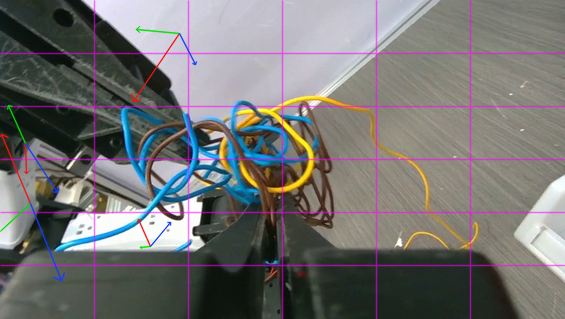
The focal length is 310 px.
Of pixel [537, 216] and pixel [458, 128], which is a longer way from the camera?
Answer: pixel [458, 128]
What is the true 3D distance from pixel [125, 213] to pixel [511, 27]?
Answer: approximately 58.6 centimetres
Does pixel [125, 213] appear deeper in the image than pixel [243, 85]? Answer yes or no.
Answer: no
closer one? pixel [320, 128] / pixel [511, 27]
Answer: pixel [511, 27]
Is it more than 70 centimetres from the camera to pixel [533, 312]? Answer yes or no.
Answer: no
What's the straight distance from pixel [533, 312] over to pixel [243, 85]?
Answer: approximately 55.8 centimetres
